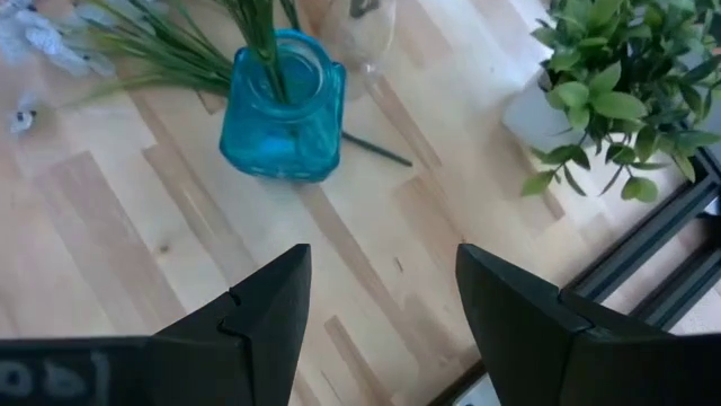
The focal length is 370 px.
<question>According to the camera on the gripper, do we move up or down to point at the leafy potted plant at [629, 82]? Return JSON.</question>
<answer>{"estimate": "up"}</answer>
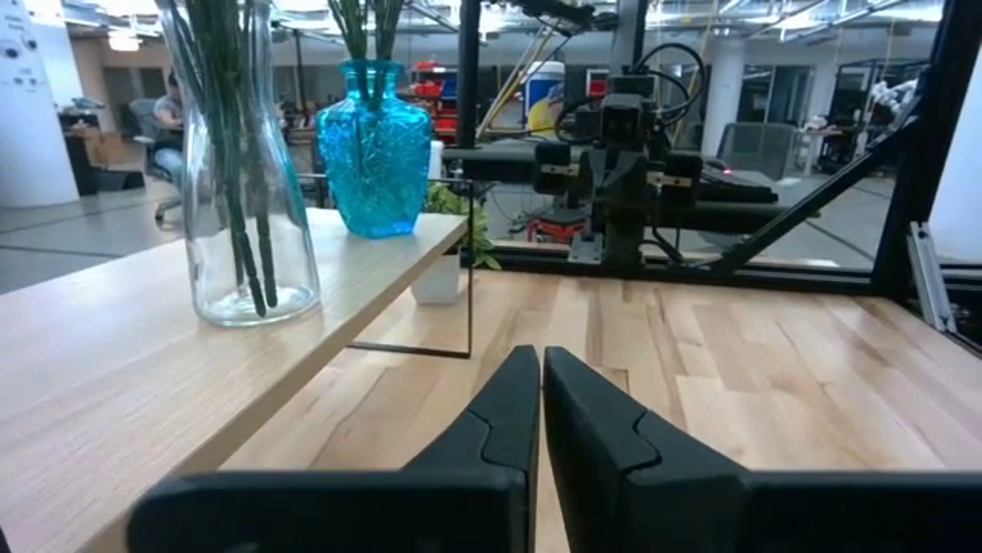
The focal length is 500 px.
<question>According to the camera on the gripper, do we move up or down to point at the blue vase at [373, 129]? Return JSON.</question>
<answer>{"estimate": "up"}</answer>
